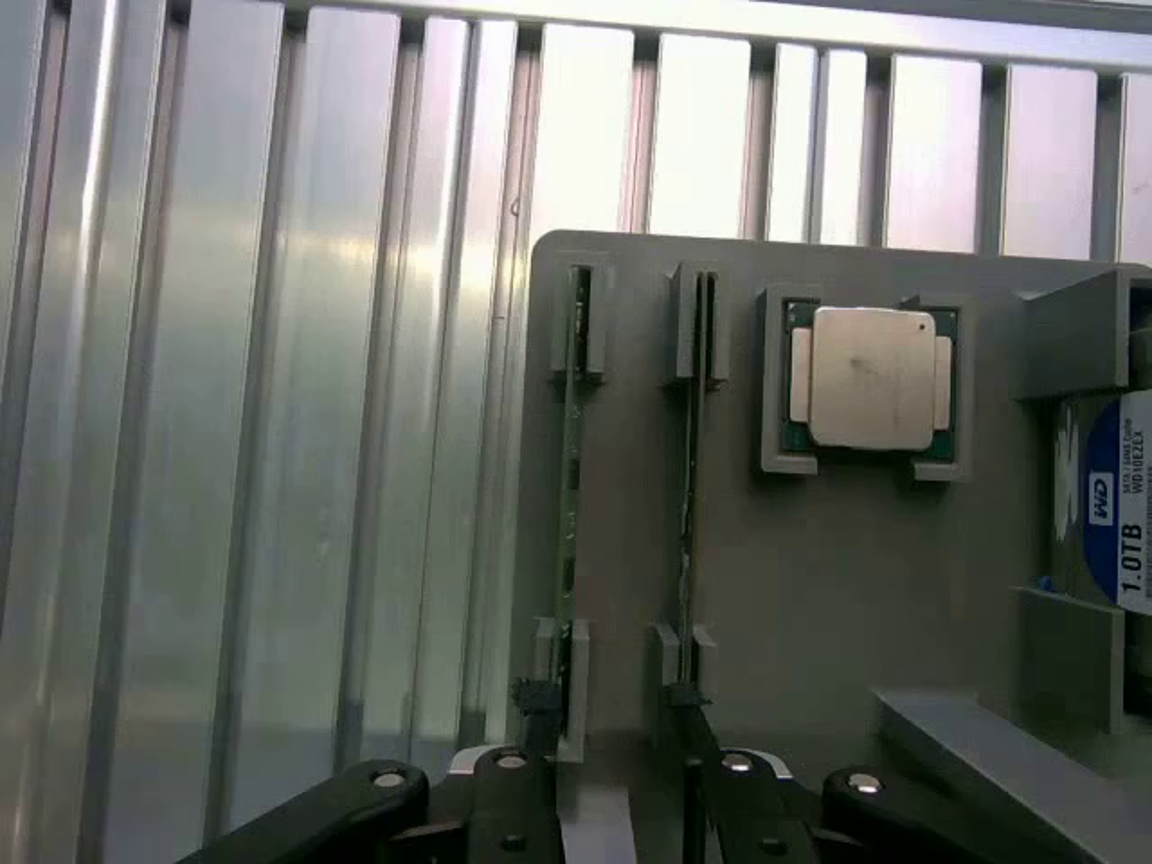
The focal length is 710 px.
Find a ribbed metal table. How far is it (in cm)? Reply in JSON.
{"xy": [270, 452], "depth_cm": 22.9}
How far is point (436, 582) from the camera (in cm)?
22.8
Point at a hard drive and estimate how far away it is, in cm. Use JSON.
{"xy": [1100, 522], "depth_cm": 19.9}
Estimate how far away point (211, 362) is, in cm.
23.0
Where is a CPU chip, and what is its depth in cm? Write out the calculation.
Pixel: (873, 375)
Endpoints: (789, 375), (951, 382)
Span in the image = sqrt((951 - 789)^2 + (382 - 375)^2) = 162 px
True span ≈ 5.0 cm
Distance = focal length * true span / span in the image = 710 * 5.0 / 162 = 21.9 cm
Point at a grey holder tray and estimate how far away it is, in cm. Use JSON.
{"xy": [828, 596], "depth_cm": 22.3}
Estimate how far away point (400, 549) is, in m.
0.229
